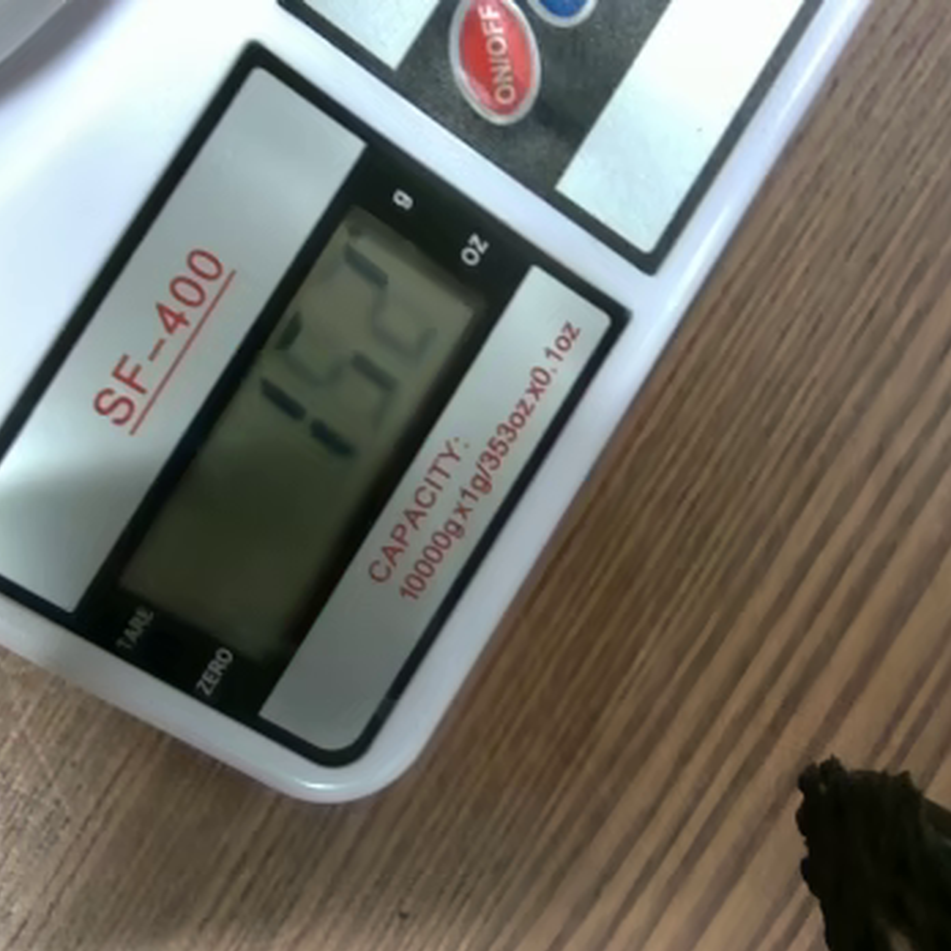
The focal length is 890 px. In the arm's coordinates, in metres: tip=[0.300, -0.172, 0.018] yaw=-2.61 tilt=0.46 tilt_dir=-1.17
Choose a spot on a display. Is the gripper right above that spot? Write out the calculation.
Display: pixel (247, 545)
Going straight down, the gripper lands at: (403, 768)
Error right in the image ≈ -0.019 m
Error up in the image ≈ 0.027 m
Image right, in the arm's axes = (cos(yaw), sin(yaw)) = (cos(-2.61), sin(-2.61)) = (-0.862, -0.507)
Image up, in the arm's axes = (-sin(yaw), cos(yaw)) = (0.507, -0.862)
Move = error right × image right + error up × image up = -0.019 × (-0.862, -0.507) + 0.027 × (0.507, -0.862) = (0.030, -0.014) m
Target = tip + move = (0.300, -0.172) + (0.030, -0.014) = (0.330, -0.186) m
Distance to move = √(0.030² + (-0.014)²) = 0.033 m
Lined up (within 0.02 m)? 0.033 ≥ 0.02, so no
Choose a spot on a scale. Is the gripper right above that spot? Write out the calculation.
Scale: pixel (176, 353)
Going straight down, the gripper lands at: (403, 768)
Error right in the image ≈ -0.027 m
Error up in the image ≈ 0.049 m
Image right, in the arm's axes = (cos(yaw), sin(yaw)) = (cos(-2.61), sin(-2.61)) = (-0.862, -0.507)
Image up, in the arm's axes = (-sin(yaw), cos(yaw)) = (0.507, -0.862)
Move = error right × image right + error up × image up = -0.027 × (-0.862, -0.507) + 0.049 × (0.507, -0.862) = (0.048, -0.029) m
Target = tip + move = (0.300, -0.172) + (0.048, -0.029) = (0.348, -0.201) m
Distance to move = √(0.048² + (-0.029)²) = 0.056 m
Lined up (within 0.02 m)? 0.056 ≥ 0.02, so no
